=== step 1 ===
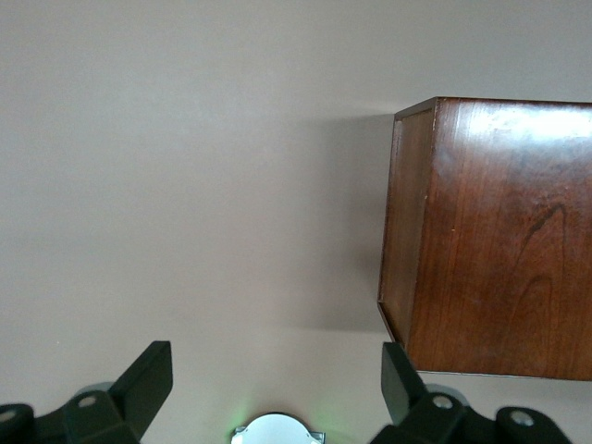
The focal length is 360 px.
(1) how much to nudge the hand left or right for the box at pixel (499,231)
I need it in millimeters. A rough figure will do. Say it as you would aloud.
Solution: Right: two hundred forty-nine millimetres
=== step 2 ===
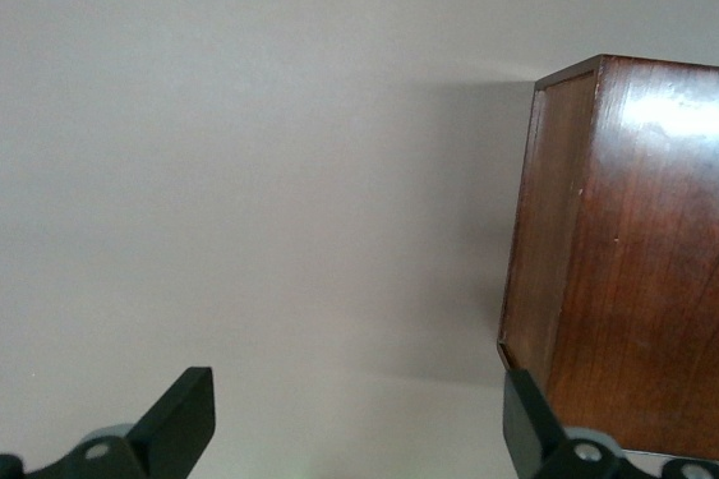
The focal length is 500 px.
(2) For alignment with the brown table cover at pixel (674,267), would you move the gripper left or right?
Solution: Right
